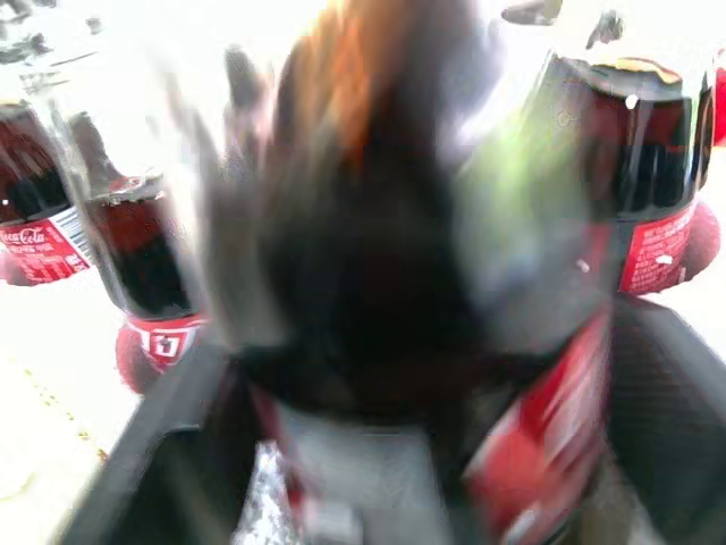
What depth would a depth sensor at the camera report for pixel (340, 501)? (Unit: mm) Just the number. 63
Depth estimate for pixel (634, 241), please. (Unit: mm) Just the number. 102
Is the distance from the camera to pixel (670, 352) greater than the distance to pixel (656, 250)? No
